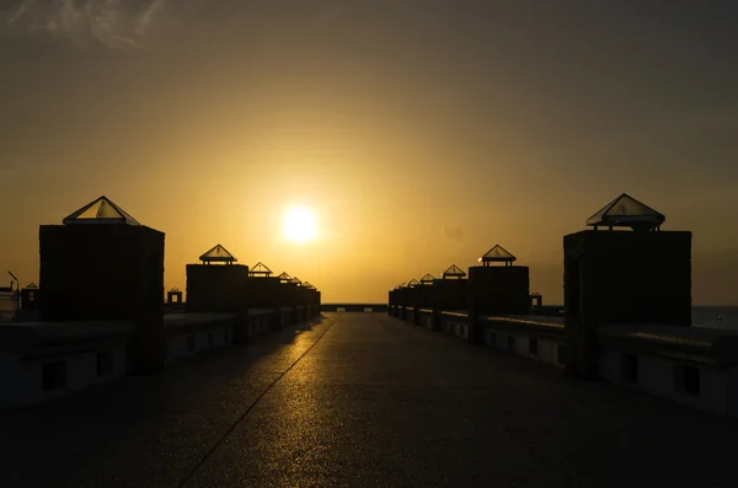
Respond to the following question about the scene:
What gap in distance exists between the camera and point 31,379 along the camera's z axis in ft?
39.9

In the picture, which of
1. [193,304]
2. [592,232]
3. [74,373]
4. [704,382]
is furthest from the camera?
[193,304]

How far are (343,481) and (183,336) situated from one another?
55.3ft

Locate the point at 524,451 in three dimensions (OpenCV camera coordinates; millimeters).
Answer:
(2003, 2676, 8570)

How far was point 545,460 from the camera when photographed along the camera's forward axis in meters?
8.13

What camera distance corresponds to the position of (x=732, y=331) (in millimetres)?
12266

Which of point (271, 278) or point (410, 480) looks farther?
point (271, 278)

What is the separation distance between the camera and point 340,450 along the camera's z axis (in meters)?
8.66

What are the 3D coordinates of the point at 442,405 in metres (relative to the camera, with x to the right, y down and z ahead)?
(1.37, 3.01, 12.43)

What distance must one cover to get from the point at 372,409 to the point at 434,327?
34068 millimetres

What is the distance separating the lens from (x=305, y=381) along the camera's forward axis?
52.5ft

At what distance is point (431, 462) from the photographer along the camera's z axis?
26.2ft

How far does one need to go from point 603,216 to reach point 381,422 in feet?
33.0

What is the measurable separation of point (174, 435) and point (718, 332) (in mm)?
9801

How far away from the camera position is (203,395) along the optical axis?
13.6 metres

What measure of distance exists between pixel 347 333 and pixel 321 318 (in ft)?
114

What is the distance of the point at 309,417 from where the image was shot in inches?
436

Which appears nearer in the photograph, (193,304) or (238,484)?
(238,484)

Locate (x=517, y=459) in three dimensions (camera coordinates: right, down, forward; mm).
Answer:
(1818, 2640, 8164)

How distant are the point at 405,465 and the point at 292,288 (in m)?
57.9

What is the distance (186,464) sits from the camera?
787 centimetres

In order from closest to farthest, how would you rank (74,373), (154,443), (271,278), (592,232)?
(154,443), (74,373), (592,232), (271,278)

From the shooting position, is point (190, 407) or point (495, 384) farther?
point (495, 384)
